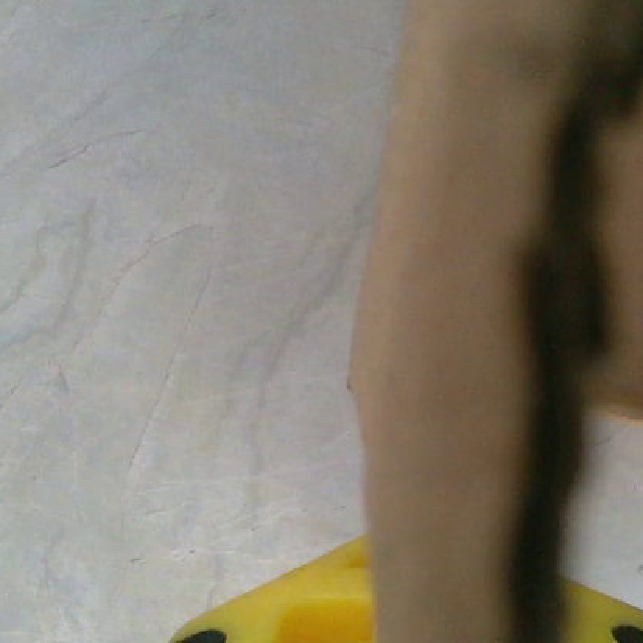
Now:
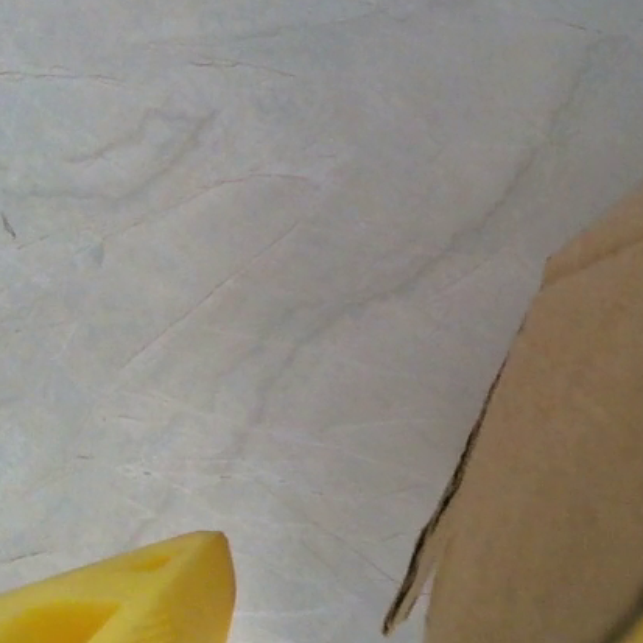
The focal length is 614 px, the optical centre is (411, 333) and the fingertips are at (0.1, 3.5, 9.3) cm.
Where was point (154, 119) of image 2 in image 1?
[46, 237]
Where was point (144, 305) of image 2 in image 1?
[119, 410]
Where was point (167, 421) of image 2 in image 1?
[186, 500]
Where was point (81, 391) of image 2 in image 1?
[106, 506]
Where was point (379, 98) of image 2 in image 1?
[226, 109]
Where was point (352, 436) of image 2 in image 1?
[346, 445]
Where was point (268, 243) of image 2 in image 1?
[194, 303]
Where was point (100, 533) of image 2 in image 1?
[179, 615]
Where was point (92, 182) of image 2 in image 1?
[26, 322]
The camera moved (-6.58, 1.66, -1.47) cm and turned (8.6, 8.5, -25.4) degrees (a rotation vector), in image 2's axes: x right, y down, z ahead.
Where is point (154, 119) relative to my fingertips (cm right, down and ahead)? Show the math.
Match in image 1: (46, 237)
Lens distortion: small
Without the rotation = (46, 237) rotated by (-8.6, -8.5, 25.4) degrees = (-8, 145)
Disparity in x = -8 − 154 = -162 px
Pixels from centre = -8 − 411 = -419 px
Depth = (focal length × move right − pixels from centre × move ahead) ÷ disparity = (614 × (-6.58) − (-419) × (-1.47)) ÷ (-162) = (-4040.12 − 615.93) ÷ (-162) = -4656.05 ÷ (-162) = 28.7 cm
Right of the camera ≈ -12.2 cm
Down from the camera ≈ -10.2 cm
Offset = (right, down, depth) − fingertips = (-12.2, -10.2, 28.7) − (0.1, 3.5, 9.3) = (-12.3, -13.7, 19.4) cm
Between the fingers? no
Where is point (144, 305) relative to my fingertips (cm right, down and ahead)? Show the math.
Match in image 1: (119, 410)
Lens distortion: small
Without the rotation = (119, 410) rotated by (-8.6, -8.5, 25.4) degrees = (-32, 344)
Disparity in x = -32 − 144 = -176 px
Pixels from centre = -32 − 411 = -443 px
Depth = (focal length × move right − pixels from centre × move ahead) ÷ disparity = (614 × (-6.58) − (-443) × (-1.47)) ÷ (-176) = (-4040.12 − 651.21) ÷ (-176) = -4691.33 ÷ (-176) = 26.7 cm
Right of the camera = (x − centre x) × depth ÷ focal length = (144 − 411) × 26.7 ÷ 614 = -11.6 cm
Down from the camera = (y − centre y) × depth ÷ focal length = (305 − 333) × 26.7 ÷ 614 = -1.2 cm
Offset = (right, down, depth) − fingertips = (-11.6, -1.2, 26.7) − (0.1, 3.5, 9.3) = (-11.7, -4.7, 17.4) cm
Between the fingers? no
